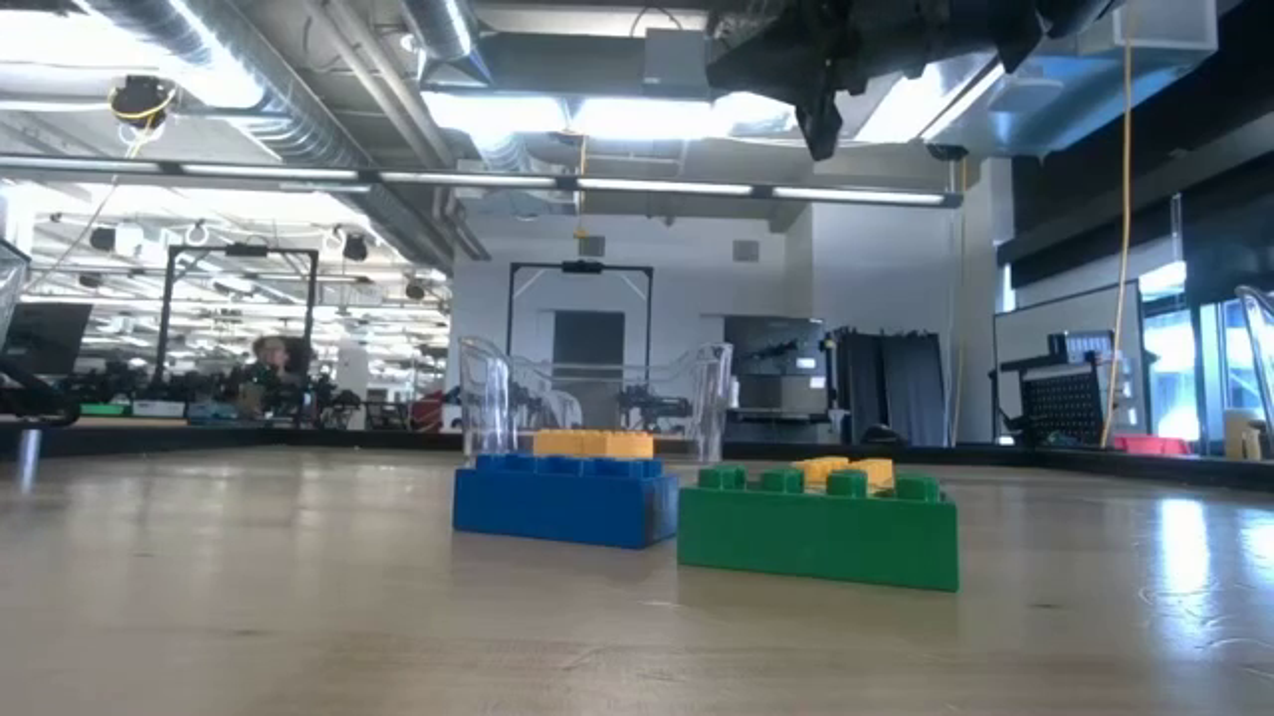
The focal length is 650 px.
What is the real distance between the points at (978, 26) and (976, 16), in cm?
0.7
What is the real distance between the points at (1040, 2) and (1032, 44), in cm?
4.3
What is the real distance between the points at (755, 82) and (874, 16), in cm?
8.3
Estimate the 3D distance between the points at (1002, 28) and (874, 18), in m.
0.089
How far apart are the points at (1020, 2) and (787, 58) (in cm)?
15.4
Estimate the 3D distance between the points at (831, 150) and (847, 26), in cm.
10.7
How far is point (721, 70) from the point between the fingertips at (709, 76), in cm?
1.1
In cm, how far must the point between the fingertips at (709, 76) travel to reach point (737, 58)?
2.2
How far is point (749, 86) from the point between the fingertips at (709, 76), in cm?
2.9
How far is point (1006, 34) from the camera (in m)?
0.435
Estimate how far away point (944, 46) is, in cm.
43.3
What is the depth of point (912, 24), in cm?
42.0
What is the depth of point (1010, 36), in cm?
43.7
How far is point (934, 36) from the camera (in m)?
0.423
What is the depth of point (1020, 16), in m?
0.423
